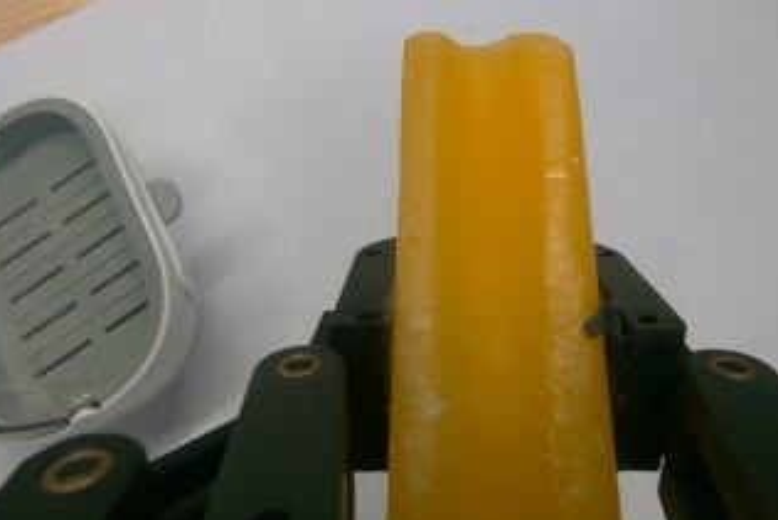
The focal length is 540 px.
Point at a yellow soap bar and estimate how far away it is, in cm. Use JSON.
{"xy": [503, 474], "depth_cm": 7.4}
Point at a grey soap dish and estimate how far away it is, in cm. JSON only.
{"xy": [60, 292], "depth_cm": 19.8}
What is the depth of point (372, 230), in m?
0.246
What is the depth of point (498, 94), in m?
0.096
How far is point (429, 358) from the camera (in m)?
0.079
